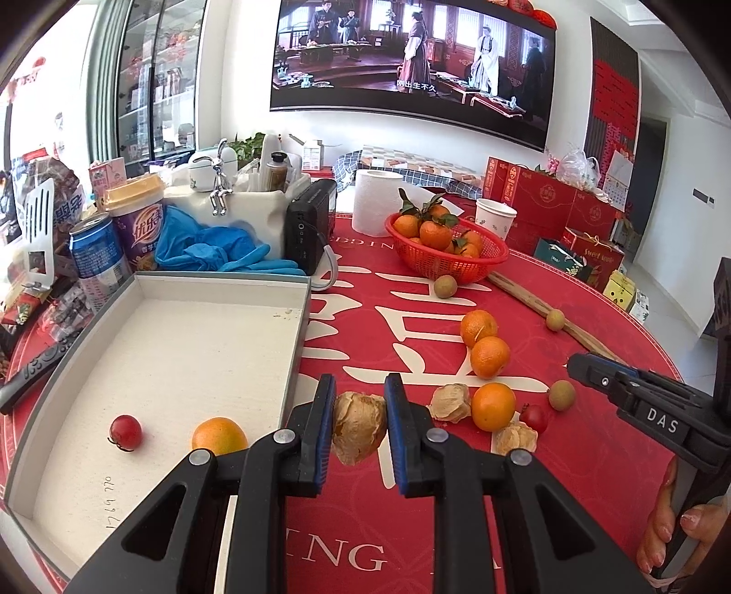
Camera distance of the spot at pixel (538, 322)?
11.6in
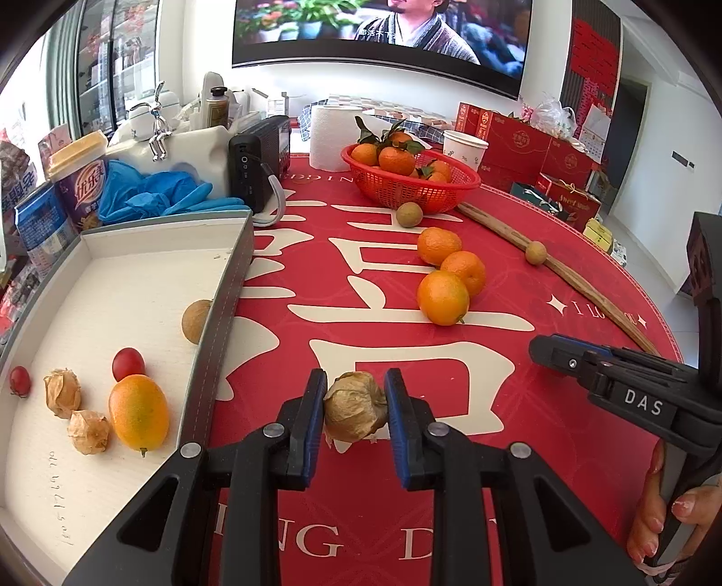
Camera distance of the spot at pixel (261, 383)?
5.7in
